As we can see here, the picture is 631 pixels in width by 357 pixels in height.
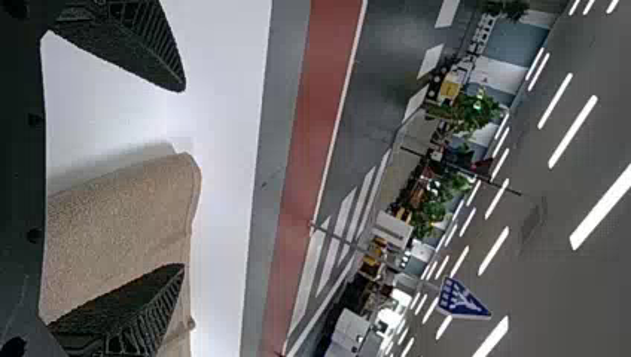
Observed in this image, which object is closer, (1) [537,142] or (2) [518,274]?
(2) [518,274]

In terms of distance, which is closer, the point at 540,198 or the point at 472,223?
the point at 540,198

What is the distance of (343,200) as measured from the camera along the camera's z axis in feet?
15.94

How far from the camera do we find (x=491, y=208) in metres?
8.42

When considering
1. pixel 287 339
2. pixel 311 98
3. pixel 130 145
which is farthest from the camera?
pixel 287 339

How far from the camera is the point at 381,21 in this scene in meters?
3.23

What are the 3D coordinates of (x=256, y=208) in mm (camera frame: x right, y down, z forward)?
(-441, 238, 2415)

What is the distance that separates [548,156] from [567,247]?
277.3 cm

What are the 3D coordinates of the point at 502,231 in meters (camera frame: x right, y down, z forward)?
(3.879, 1.127, 6.656)

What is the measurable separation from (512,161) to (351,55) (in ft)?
25.19

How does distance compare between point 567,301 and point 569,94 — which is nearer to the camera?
point 567,301

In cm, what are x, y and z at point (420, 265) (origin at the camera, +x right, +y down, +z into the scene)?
(482.8, 407.9, 1482.6)

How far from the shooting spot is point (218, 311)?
62.5cm

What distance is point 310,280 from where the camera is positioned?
16.447 feet

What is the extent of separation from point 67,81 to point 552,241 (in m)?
5.20

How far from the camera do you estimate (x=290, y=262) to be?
375.0cm

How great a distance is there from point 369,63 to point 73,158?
344.3 cm

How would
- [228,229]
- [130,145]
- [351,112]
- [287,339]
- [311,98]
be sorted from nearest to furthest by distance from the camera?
[130,145], [228,229], [311,98], [351,112], [287,339]

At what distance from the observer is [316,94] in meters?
2.55

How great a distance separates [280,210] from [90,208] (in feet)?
8.49

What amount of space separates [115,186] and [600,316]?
373.4 centimetres

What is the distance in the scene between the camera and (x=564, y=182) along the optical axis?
465.9 cm

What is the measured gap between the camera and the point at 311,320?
254.11 inches
